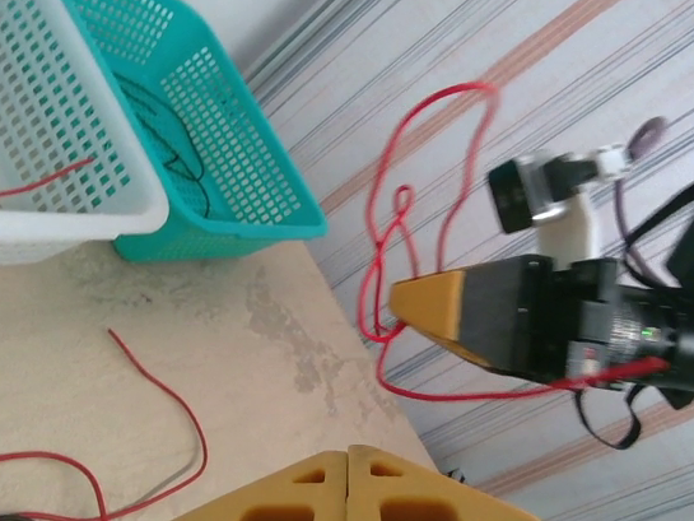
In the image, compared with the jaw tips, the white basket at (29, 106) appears higher.
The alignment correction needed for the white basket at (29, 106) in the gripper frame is 24 centimeters left and 3 centimeters up.
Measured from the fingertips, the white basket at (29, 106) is 41 centimeters away.
